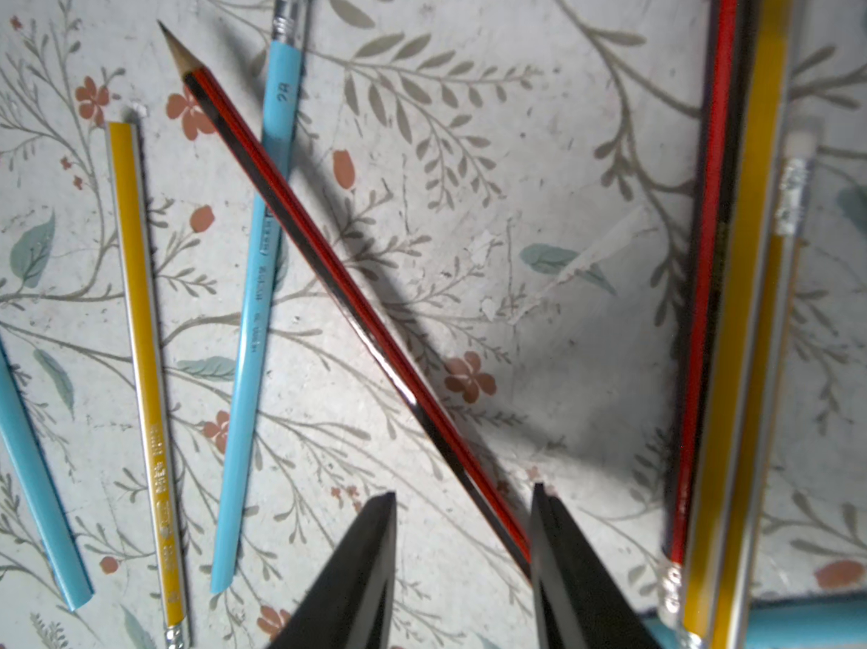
### With depth held fixed, what translation aligns the gripper with the golden-yellow pencil at x=122, y=132 (cm)? No need to be exact.
10cm left / 7cm up

### tcp to the golden-yellow pencil at x=122, y=132 along the approach axis, how far
[cm] No need to be exact.
6cm

### Gripper needs to face the red pencil at x=284, y=205. What's the shift across and up/down (cm)? No need to be exact.
5cm left / 6cm up

### Ignoring left-right and up-down, how far ahead of the fingers along the tool axis is the red pencil at x=284, y=205 (cm)? No need to be exact.
4cm

